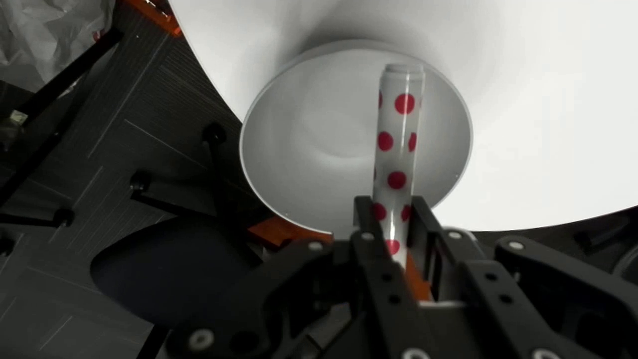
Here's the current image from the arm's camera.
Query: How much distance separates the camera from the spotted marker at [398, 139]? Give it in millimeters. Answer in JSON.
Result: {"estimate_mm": 148}
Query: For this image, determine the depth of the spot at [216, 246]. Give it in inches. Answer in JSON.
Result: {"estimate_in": 34.0}
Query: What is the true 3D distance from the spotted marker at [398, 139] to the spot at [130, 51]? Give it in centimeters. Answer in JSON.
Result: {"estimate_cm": 110.9}
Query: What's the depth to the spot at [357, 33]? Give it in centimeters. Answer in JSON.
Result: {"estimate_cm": 28.2}
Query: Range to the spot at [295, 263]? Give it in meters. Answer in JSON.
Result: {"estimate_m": 0.110}
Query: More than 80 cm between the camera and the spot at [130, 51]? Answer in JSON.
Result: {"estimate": true}
